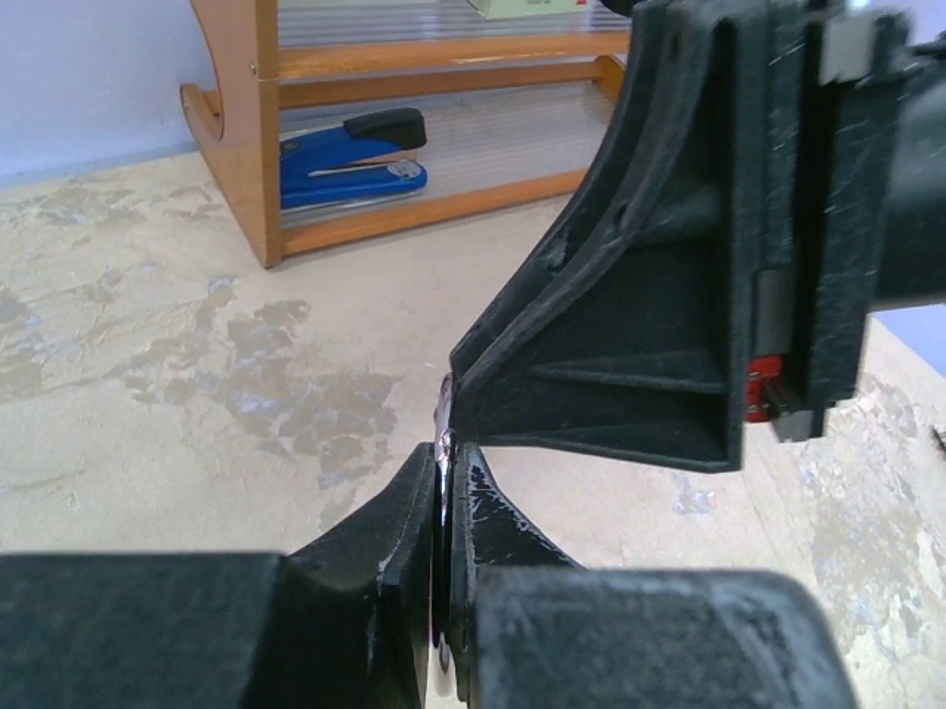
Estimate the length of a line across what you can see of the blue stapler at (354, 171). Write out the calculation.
Physical span ≈ 6.0 cm
Edge pixels: (347, 122), (358, 199)
Apparent span = √((358 − 347)² + (199 − 122)²) = 78 px
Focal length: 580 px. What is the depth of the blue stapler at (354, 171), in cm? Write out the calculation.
Depth = focal length × physical span / apparent span = 580 × 6.0 / 78 = 44.6 cm
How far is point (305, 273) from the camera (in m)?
0.431
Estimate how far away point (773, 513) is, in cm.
41.8
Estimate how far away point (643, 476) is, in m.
0.407
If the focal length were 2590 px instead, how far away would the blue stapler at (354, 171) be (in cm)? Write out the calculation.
Depth = focal length × physical span / apparent span = 2590 × 6.0 / 78 = 199.2 cm
